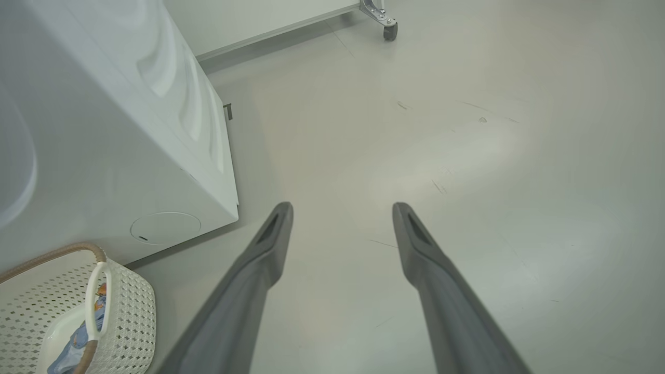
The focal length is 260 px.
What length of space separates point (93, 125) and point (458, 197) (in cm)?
58.9

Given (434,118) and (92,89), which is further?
(434,118)

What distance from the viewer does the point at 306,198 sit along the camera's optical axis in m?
0.581

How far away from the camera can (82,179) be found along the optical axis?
33.4 cm

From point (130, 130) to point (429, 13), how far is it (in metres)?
1.112

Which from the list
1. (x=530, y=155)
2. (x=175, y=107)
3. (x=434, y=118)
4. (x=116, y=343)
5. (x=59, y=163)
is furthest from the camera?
(x=434, y=118)

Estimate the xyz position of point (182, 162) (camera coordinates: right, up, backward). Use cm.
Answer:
(-22.4, 6.2, -38.2)

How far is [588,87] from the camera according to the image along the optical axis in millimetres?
612

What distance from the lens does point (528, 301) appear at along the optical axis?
1.279 feet

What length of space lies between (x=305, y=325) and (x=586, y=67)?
969mm

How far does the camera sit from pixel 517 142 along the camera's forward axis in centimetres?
55.9

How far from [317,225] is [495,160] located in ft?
1.355

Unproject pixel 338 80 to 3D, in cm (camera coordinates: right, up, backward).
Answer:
(2.7, 39.8, -81.6)

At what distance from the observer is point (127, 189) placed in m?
0.372

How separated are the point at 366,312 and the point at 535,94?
0.690 meters

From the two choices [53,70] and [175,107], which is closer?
[53,70]

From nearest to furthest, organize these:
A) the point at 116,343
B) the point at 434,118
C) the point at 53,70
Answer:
the point at 53,70
the point at 116,343
the point at 434,118

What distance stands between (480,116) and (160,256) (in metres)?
0.821

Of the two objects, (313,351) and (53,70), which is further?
(313,351)

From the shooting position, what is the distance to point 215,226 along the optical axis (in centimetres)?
51.7

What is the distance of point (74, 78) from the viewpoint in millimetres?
248

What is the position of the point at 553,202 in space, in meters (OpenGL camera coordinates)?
(0.426, 0.002, -0.468)

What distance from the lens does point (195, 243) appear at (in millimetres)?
555
